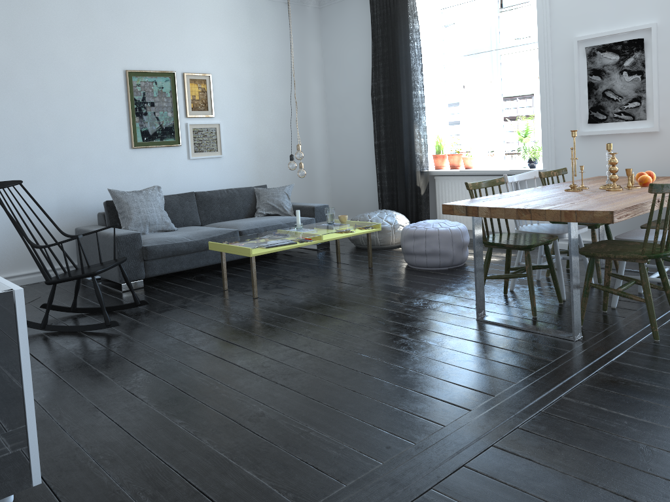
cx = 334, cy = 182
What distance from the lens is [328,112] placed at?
7.80m

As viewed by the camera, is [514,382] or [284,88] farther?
[284,88]

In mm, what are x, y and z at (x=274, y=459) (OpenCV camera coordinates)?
(-216, 991, 2061)

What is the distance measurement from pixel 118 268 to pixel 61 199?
4.19ft

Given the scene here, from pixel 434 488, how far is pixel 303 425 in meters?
0.64

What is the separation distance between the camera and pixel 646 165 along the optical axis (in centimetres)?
489

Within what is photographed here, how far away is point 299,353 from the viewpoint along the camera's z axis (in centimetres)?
312

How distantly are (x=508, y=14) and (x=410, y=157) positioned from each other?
1884mm

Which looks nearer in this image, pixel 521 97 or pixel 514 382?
pixel 514 382

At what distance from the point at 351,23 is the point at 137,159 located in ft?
10.4

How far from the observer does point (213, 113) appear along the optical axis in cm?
664

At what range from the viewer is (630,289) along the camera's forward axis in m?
3.99

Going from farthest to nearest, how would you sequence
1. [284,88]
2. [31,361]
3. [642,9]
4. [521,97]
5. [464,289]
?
[284,88]
[521,97]
[642,9]
[464,289]
[31,361]

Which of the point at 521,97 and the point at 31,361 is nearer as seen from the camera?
the point at 31,361

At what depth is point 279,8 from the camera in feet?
23.9

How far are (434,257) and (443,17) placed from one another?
3283 mm

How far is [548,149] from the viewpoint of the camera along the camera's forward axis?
5.49 m

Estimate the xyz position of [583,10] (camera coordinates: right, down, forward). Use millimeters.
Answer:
(2231, -1545, 5162)

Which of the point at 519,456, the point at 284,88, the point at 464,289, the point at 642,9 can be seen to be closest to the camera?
the point at 519,456

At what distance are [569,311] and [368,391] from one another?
1.64m

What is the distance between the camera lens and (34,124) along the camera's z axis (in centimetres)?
539

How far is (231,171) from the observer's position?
6830mm

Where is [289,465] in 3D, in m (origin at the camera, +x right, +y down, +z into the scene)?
(-0.16, 0.99, 2.02)
